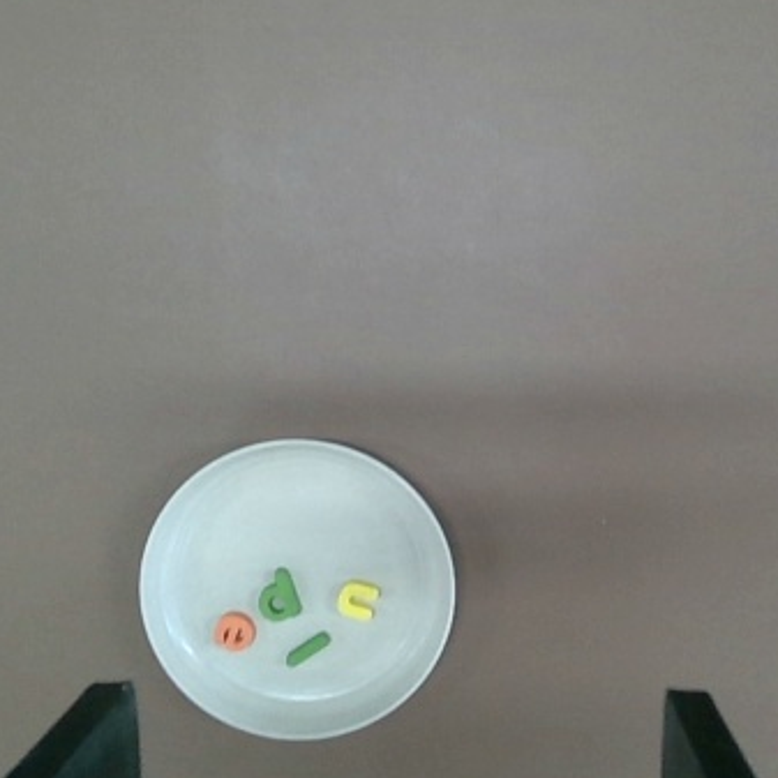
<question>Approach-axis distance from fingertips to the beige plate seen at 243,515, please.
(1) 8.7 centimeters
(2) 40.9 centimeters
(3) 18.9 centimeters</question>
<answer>2</answer>
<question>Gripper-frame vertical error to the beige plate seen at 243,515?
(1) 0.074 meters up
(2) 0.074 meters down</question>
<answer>2</answer>
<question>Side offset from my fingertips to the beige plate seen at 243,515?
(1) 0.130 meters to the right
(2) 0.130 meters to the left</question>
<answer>2</answer>
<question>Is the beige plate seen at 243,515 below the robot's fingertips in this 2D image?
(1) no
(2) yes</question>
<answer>1</answer>
